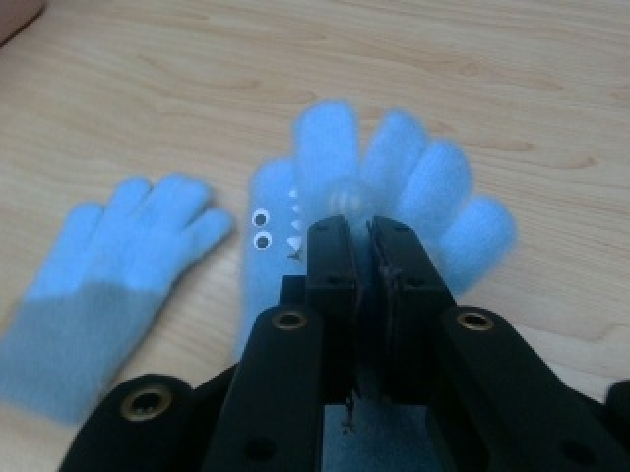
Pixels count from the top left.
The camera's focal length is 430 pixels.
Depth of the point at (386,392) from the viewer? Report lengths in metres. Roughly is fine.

It's roughly 0.08 metres from the lens.

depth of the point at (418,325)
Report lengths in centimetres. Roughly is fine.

It's about 8 centimetres away.

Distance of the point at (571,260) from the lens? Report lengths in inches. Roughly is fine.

About 8 inches.

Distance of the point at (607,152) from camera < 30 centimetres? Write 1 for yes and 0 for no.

1

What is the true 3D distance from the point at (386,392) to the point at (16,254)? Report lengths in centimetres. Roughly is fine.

They're about 22 centimetres apart.

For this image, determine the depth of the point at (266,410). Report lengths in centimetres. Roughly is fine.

Somewhere near 5 centimetres.

